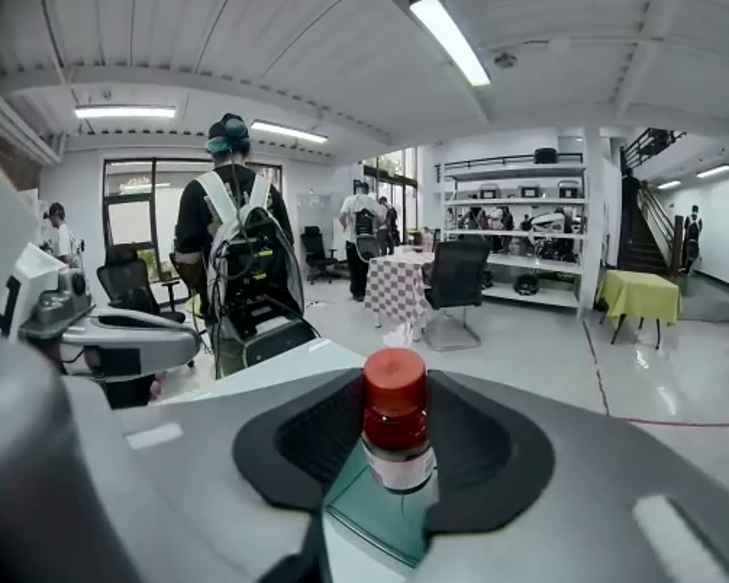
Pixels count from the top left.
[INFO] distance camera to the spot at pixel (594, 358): 1.27 meters.
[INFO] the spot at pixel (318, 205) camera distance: 4.65 meters.
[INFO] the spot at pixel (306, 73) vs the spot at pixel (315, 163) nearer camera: The spot at pixel (306, 73).
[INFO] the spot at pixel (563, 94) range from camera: 1.43 meters.
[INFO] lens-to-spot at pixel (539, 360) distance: 1.49 meters.
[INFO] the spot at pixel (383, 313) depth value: 2.29 meters.
